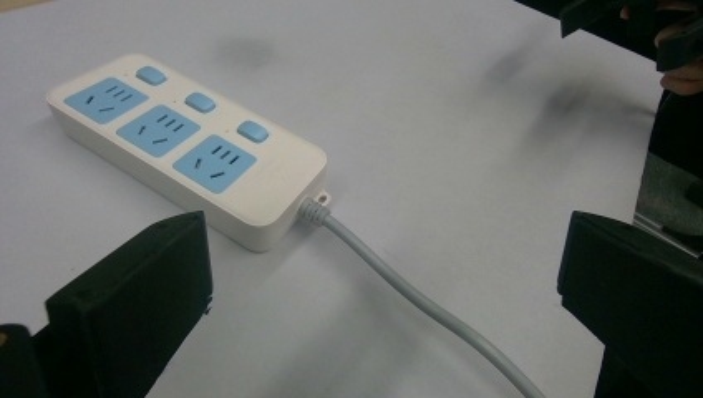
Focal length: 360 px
Looking at the point at [470, 211] and the point at [261, 160], the one further back is the point at [470, 211].
The scene depth at the point at [295, 77] is 0.314 m.
Looking at the point at [100, 271] and the point at [128, 87], the one further back is the point at [128, 87].
A string stretched from the point at [241, 65] to the point at [261, 160] would measure 0.140 m.
Of the point at [241, 65] and the point at [470, 320], the one nearer the lens is the point at [470, 320].
